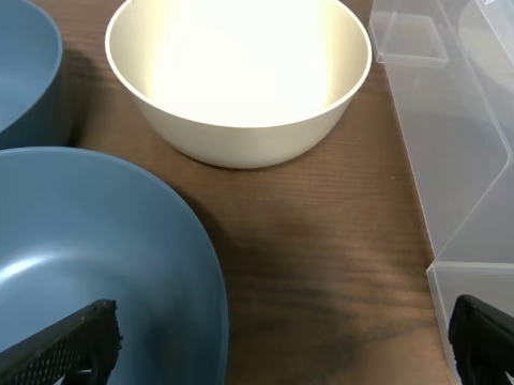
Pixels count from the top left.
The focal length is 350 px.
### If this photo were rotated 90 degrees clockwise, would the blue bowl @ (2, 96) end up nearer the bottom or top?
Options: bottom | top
top

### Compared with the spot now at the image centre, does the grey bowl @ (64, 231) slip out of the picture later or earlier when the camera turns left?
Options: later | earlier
later

